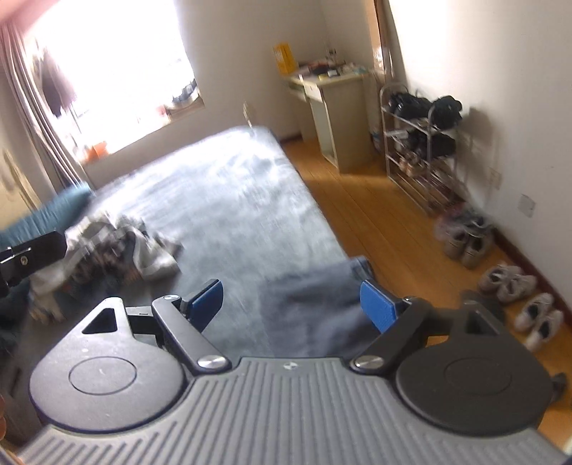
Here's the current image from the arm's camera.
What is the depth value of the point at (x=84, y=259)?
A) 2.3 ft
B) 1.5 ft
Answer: A
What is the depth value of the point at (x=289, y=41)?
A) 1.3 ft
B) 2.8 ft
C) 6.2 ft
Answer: C
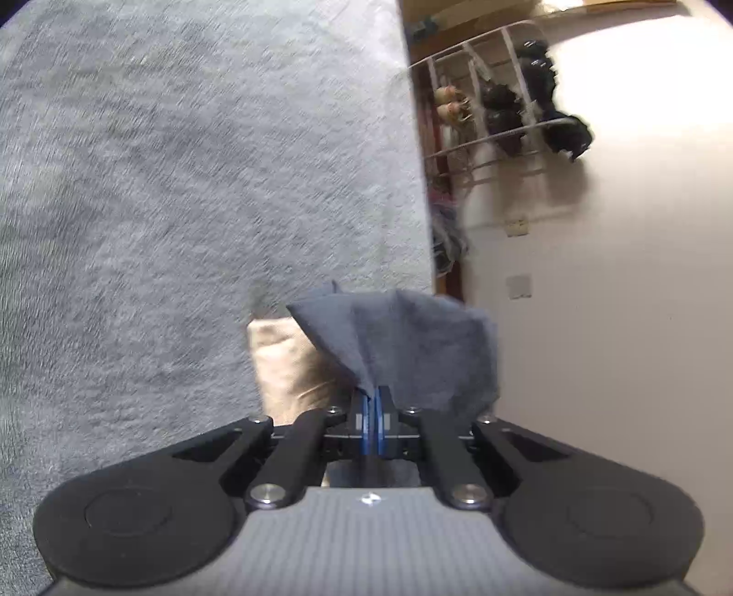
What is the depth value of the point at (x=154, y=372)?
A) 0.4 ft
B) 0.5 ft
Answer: A
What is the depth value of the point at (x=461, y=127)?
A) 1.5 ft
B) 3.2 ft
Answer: B
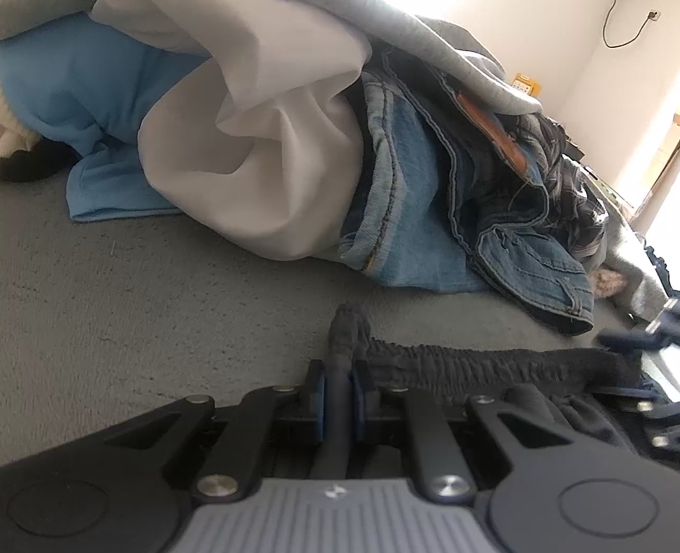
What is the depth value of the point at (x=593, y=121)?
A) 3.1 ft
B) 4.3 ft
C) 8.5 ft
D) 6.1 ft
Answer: D
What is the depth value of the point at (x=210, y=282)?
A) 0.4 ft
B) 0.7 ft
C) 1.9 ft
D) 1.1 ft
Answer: A
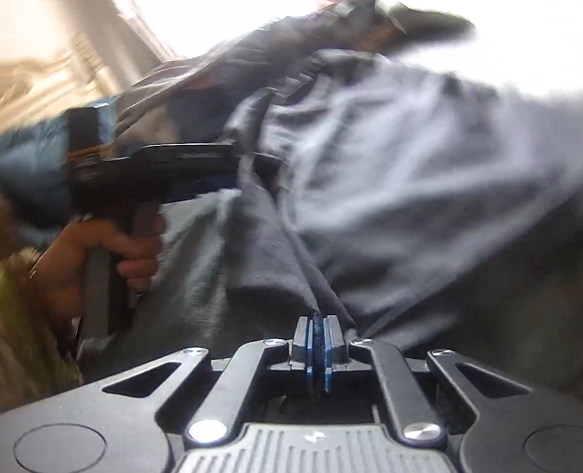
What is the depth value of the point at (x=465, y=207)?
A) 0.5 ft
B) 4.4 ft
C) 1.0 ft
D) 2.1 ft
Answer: A
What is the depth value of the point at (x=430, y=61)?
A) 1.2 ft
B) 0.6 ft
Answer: A
